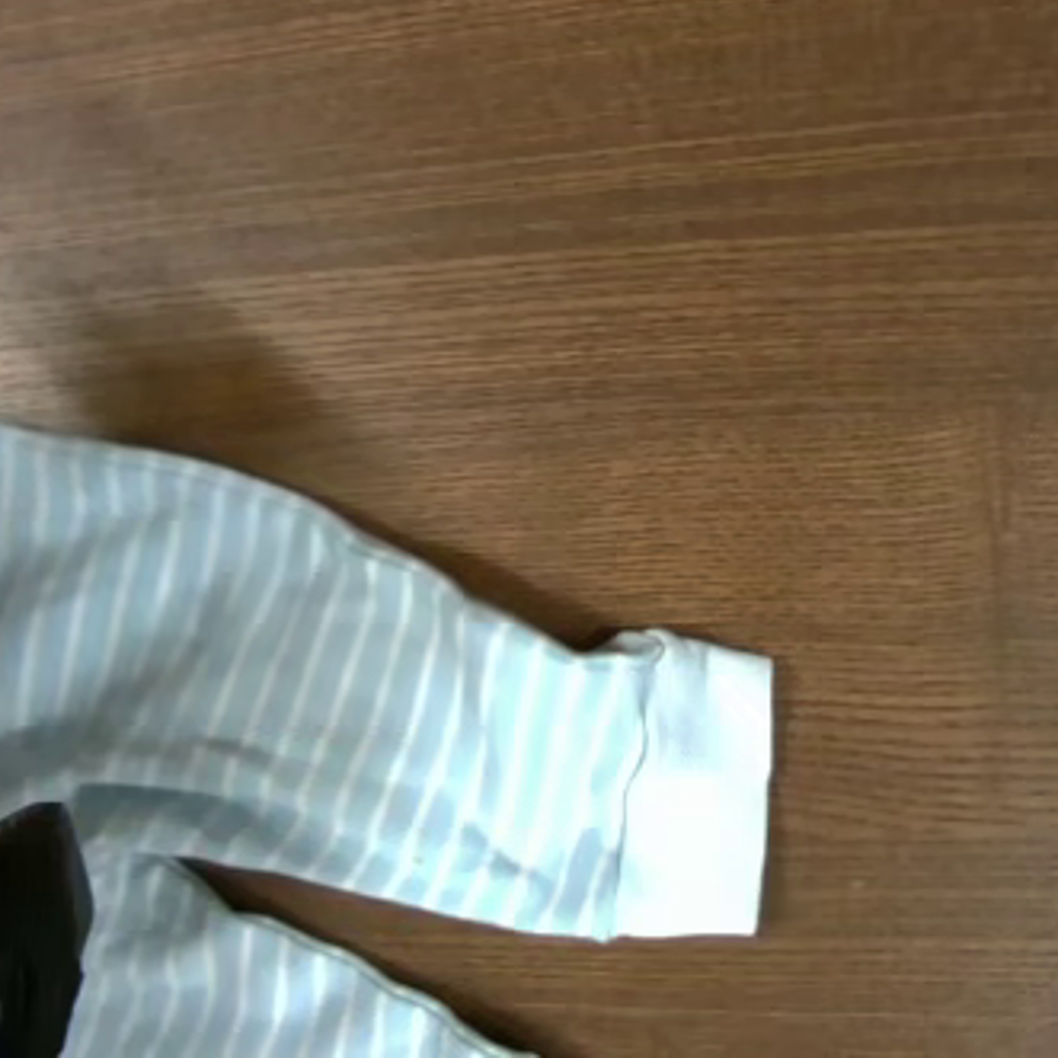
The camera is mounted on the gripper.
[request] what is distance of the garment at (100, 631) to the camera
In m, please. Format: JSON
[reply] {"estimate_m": 0.274}
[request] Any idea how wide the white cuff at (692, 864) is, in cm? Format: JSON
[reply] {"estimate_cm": 3.3}
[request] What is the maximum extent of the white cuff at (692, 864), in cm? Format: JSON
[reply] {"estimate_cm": 7.0}
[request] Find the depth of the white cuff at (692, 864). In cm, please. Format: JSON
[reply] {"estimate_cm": 25.1}
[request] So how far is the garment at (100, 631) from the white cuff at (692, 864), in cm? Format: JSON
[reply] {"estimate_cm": 16.6}
